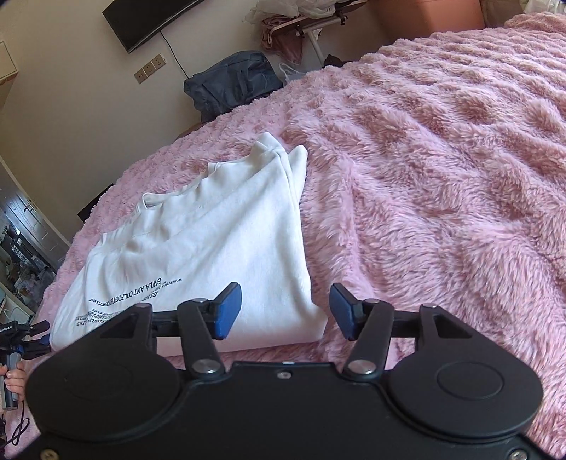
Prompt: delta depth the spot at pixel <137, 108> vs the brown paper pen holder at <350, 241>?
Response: no brown paper pen holder in this image

Prompt: Locate the white shirt and estimate the distance from the camera (mm).
Response: <212, 248>, 281 mm

